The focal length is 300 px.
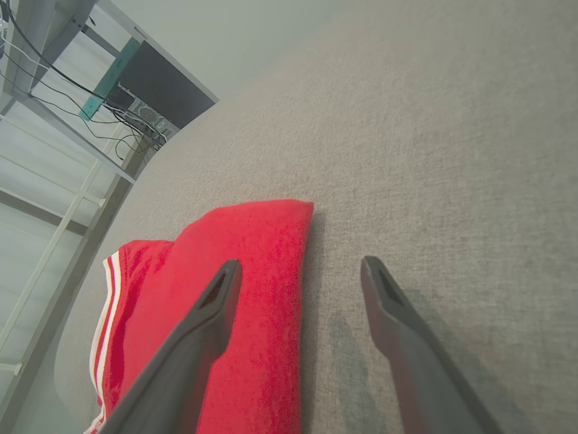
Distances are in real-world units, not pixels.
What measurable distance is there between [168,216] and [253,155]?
0.510 feet

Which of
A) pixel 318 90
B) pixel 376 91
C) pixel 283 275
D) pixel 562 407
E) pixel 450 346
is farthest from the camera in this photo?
pixel 318 90

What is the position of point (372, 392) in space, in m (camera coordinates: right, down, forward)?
(0.032, 0.066, 0.111)

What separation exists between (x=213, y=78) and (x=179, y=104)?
1.721 ft

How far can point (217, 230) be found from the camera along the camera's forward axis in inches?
7.21

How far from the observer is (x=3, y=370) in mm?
1386

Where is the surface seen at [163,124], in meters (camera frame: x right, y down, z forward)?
(-0.513, -0.379, 1.225)

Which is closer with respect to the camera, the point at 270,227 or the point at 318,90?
the point at 270,227

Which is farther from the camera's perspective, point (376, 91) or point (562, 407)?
point (376, 91)

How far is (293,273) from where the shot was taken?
0.143 m

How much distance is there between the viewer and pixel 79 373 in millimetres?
350

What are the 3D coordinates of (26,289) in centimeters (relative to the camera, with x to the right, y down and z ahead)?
(-132.6, 36.7, 149.8)

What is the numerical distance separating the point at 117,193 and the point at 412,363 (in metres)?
1.982

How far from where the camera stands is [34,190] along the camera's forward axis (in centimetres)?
155.2

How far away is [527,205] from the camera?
0.333 ft

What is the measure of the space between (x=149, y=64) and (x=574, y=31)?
4.223ft

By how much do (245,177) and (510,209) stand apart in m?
0.200

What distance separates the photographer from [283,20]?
59.5 centimetres

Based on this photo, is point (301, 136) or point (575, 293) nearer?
point (575, 293)

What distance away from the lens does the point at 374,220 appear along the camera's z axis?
0.467ft

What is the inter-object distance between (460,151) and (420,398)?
10.7 centimetres

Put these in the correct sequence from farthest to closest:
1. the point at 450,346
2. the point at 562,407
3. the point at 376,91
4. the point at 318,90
the point at 318,90 → the point at 376,91 → the point at 450,346 → the point at 562,407

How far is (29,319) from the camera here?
149.4 centimetres
